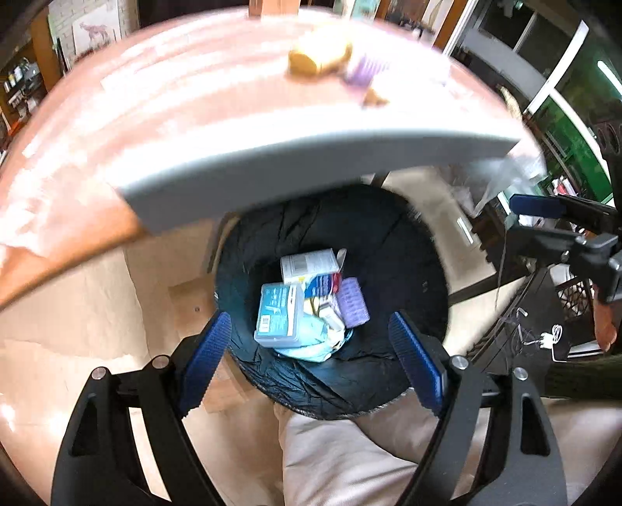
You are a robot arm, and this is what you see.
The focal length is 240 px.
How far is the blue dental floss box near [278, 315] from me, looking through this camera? 28.3 centimetres
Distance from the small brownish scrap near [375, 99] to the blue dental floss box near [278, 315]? 24.8 centimetres
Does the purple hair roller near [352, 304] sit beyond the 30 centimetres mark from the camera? yep
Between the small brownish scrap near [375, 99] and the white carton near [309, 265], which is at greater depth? the white carton
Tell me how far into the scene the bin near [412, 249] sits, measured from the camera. 26.6 centimetres
